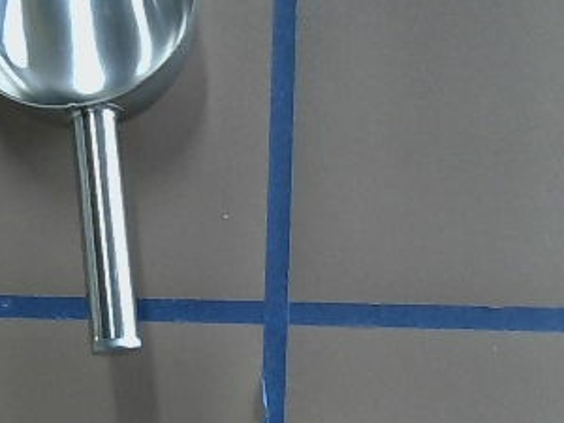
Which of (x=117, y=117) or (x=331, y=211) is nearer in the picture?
(x=117, y=117)

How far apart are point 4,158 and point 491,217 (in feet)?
0.696

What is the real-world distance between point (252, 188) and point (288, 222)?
0.070 feet

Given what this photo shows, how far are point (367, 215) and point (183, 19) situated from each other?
0.364 feet

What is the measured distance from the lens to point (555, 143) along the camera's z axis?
0.379 meters

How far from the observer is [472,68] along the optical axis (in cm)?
38.5

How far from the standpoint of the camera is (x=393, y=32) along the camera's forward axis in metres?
0.388

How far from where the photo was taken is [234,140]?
0.381m

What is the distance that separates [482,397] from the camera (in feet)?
1.189

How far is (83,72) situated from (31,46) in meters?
0.025

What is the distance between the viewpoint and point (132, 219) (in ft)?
1.235

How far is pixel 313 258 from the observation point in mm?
372

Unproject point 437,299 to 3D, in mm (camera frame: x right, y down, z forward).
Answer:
(65, 37, 369)

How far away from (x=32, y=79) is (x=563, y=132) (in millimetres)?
221

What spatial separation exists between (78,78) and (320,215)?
0.381ft

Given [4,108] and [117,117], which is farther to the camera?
[4,108]

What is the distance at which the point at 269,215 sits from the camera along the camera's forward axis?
0.376 metres

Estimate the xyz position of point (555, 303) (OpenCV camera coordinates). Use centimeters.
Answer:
(11.3, 3.9, 36.8)

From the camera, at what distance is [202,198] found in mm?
377

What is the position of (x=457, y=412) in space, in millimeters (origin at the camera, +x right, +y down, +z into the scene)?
(73, 83, 362)
